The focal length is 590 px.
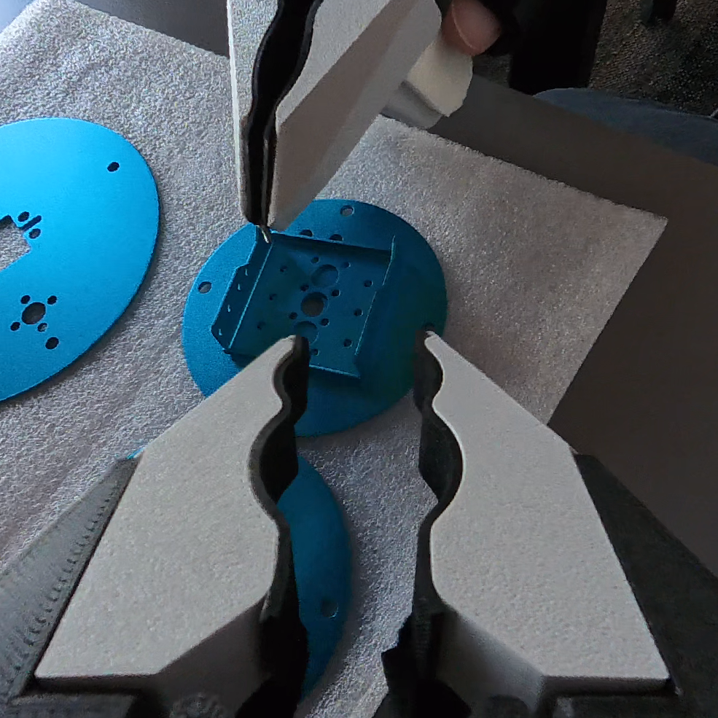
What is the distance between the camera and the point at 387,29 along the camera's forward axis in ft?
0.446

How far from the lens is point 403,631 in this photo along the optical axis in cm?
13.5

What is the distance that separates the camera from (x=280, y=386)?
0.113m

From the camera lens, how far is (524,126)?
0.199 metres

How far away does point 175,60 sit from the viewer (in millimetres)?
239

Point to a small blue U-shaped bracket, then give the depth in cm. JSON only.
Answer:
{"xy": [309, 299], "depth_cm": 17.9}

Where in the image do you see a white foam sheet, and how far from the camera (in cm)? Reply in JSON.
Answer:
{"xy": [521, 223], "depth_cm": 18.1}

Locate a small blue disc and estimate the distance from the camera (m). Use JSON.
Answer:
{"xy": [423, 299], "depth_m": 0.172}

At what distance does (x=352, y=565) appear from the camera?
5.69 inches
